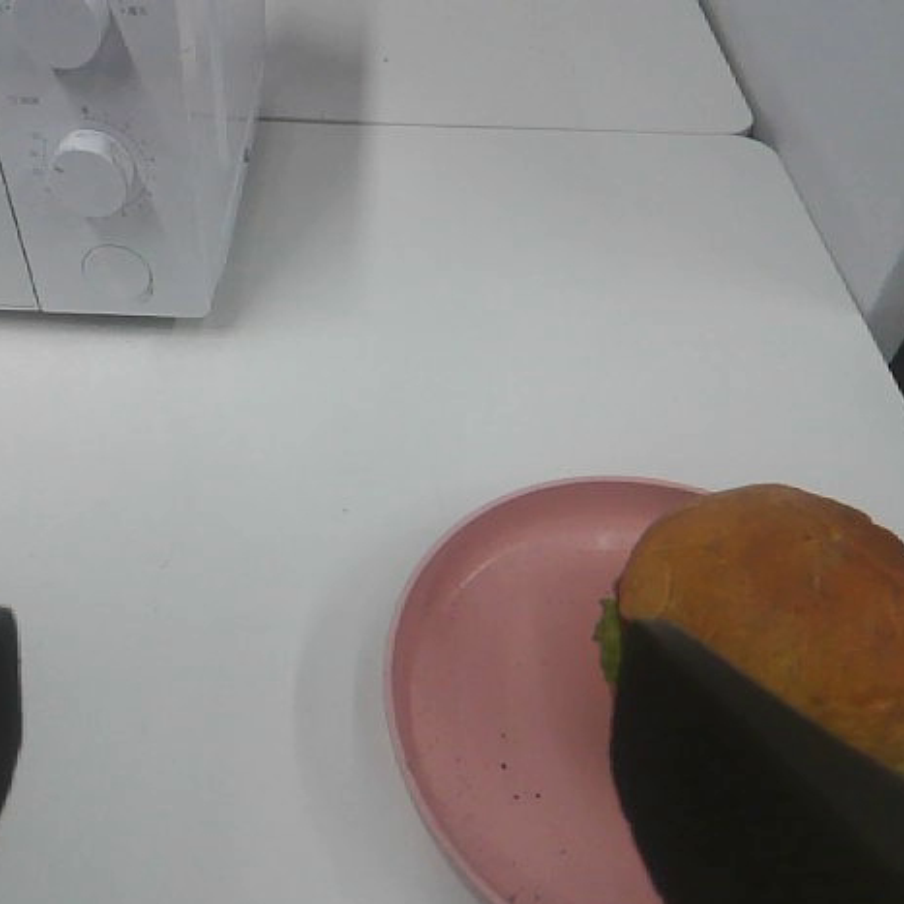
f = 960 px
Robot, is the burger at pixel (792, 610) under 50 centimetres from your finger tips?
A: Yes B: No
A
Which way to the pink plate at pixel (502, 719) from the tool tip, left or right?
A: left B: right
B
Along the gripper's forward direction, how far do the fingertips have left to the pink plate at pixel (502, 719)?
A: 29.9 centimetres B: 13.8 centimetres C: 9.4 centimetres D: 20.3 centimetres
D
Along the gripper frame's vertical axis, how far is the pink plate at pixel (502, 719) from where the gripper points?
A: down: 16.3 centimetres B: up: 16.3 centimetres
A
